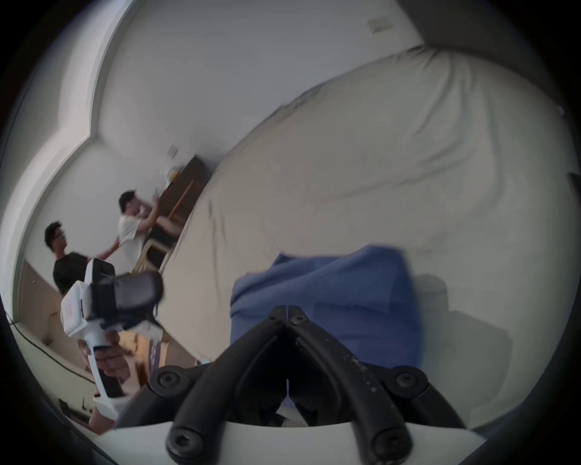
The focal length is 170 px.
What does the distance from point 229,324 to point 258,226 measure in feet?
0.693

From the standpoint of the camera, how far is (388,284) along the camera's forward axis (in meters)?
0.147

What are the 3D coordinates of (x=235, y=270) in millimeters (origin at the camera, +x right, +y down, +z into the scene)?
(-115, 79, 342)

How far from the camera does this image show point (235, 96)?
40.04 inches

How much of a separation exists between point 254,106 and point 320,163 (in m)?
1.177

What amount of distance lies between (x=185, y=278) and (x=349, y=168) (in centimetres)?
62.8

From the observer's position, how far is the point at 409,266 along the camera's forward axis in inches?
5.83

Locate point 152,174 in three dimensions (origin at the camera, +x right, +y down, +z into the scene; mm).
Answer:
(-1862, -789, 1730)

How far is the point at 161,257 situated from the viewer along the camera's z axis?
1288 mm

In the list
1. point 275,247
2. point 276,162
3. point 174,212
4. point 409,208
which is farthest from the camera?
point 174,212

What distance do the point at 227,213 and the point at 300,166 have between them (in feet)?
0.959

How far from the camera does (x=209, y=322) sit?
0.317 meters

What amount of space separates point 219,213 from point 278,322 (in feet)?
1.954

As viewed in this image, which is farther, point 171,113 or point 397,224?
point 171,113

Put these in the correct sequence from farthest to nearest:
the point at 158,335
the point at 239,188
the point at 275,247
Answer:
the point at 158,335 → the point at 239,188 → the point at 275,247

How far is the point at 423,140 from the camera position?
202 mm

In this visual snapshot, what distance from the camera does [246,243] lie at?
0.368 metres

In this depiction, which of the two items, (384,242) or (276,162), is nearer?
(384,242)

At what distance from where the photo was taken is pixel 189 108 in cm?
107.4

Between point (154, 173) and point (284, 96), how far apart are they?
1914 millimetres

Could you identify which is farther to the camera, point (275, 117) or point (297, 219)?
point (275, 117)

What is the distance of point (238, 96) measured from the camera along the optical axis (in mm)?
1020

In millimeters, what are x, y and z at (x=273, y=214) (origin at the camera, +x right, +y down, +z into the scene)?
(-37, -38, 359)
